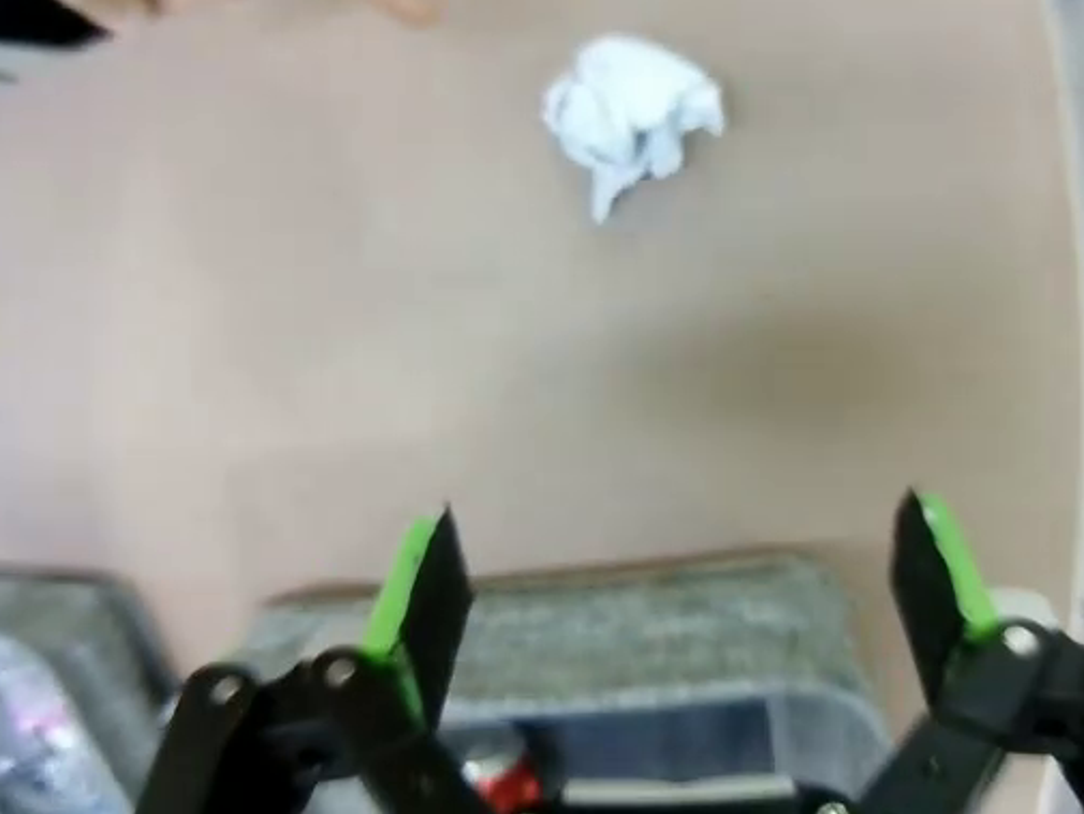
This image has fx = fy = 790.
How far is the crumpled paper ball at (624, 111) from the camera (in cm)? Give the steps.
Actual size ~ 5.7 cm
Edges: (564, 151), (696, 64)
Apparent size = sqrt((696 - 564)**2 + (151 - 64)**2) = 158 px
Depth = focal length * actual size / apparent size = 790 * 5.7 / 158 = 28.5 cm
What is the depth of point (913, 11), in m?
0.279
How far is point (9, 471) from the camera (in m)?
0.348
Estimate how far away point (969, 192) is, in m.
0.284
